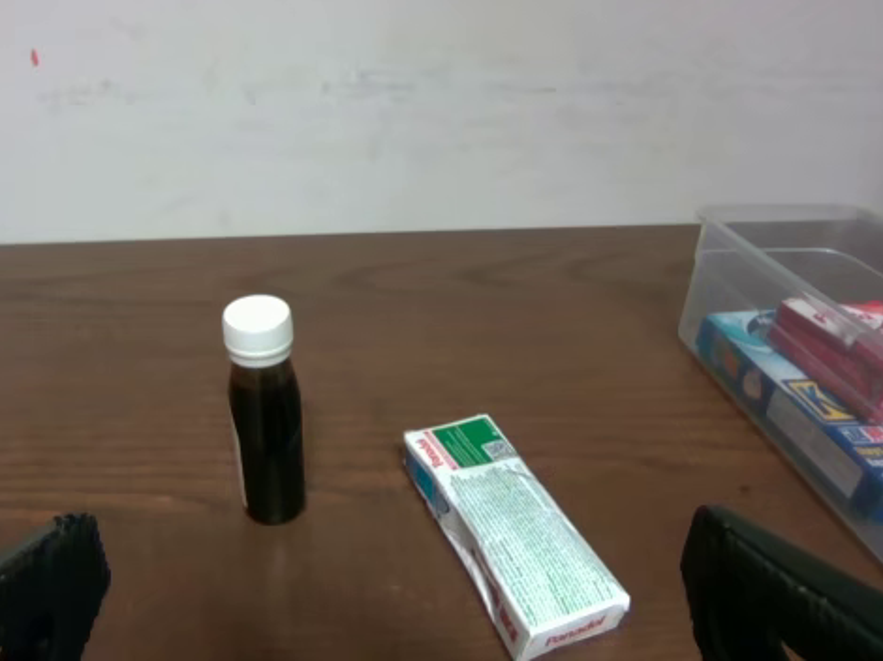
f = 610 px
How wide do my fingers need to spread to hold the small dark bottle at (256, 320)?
3.0 cm
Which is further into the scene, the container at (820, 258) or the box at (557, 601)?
the container
